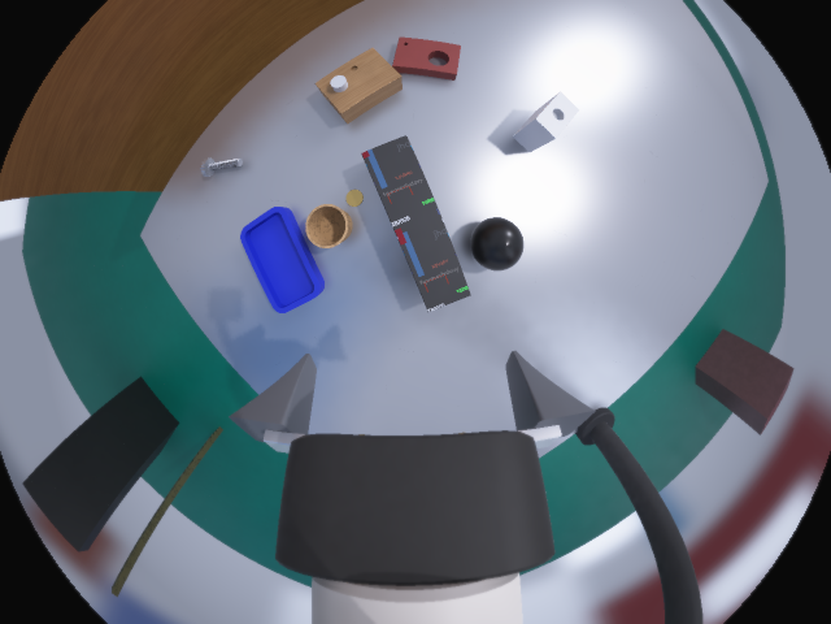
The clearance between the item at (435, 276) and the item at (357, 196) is 0.8 inches.
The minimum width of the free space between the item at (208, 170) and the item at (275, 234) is 3.4 inches.
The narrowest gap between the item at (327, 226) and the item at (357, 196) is 0.4 inches.
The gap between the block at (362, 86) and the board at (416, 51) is 0.3 inches.
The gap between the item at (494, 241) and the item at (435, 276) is 0.9 inches.
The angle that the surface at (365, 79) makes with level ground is 0 degrees.
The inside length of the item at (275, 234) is 4.7 inches.
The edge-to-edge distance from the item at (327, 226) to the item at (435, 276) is 1.7 inches.
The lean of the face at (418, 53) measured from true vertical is 90 degrees.
